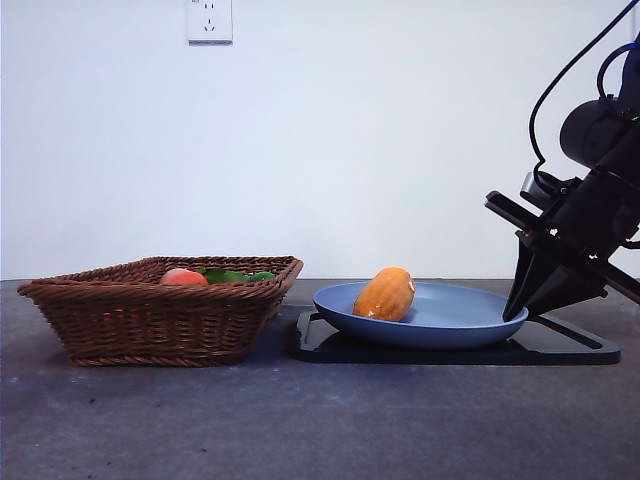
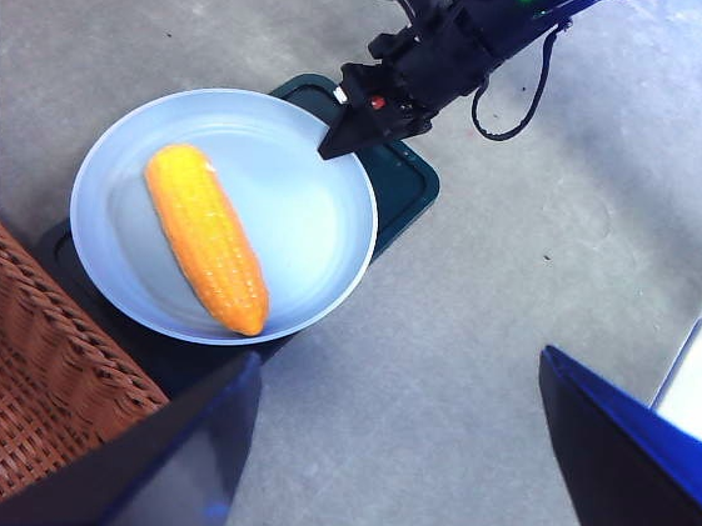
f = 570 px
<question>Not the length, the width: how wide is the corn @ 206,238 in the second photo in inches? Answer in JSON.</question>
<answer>{"value_in": 1.9}</answer>
